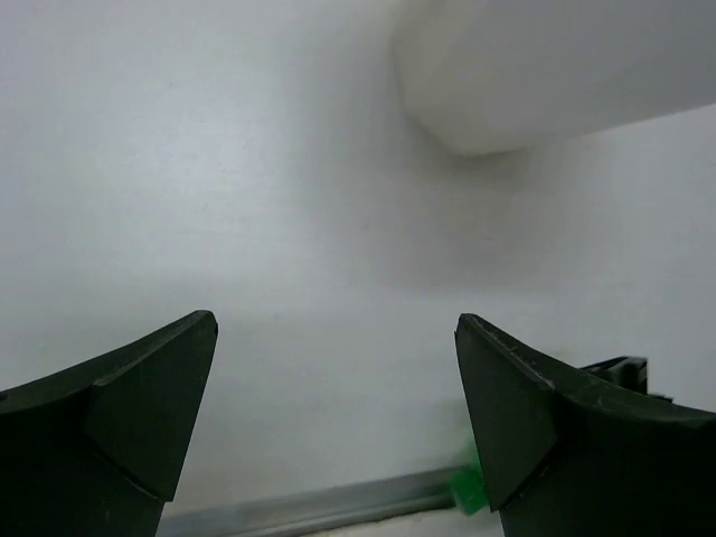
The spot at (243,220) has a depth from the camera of three hundred fourteen millimetres.
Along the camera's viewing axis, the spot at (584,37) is two hundred eleven millimetres out.
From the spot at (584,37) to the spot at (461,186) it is one hundred seventy-five millimetres.
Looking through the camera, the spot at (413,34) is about three hundred twenty-two millimetres away.
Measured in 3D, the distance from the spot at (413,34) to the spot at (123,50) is two hundred two millimetres.
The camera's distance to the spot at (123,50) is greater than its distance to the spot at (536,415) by two hundred four millimetres.
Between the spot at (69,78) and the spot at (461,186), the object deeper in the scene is the spot at (461,186).
